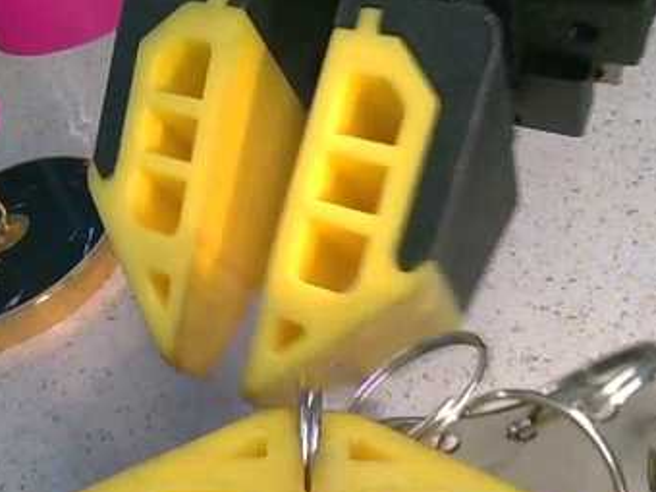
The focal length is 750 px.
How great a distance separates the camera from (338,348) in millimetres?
115

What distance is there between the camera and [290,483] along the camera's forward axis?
7.5cm

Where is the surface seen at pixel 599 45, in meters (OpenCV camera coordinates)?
(0.048, -0.036, 0.133)

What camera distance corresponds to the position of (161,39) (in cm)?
12.6

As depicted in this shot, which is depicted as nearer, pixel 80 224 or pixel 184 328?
pixel 184 328

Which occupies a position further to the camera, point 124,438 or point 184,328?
point 124,438

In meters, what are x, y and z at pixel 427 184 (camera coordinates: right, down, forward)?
(0.014, -0.009, 0.107)

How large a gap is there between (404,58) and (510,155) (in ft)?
0.106

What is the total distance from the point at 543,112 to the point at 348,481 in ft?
0.338

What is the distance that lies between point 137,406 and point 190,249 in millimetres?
256

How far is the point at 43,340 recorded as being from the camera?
404 millimetres

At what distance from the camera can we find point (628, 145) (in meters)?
0.411

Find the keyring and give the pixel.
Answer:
(305,410)

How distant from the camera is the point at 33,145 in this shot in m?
0.559

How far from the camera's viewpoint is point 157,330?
126 mm

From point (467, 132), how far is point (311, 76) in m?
0.052

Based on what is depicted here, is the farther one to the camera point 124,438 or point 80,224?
point 80,224

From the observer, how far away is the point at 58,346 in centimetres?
39.9
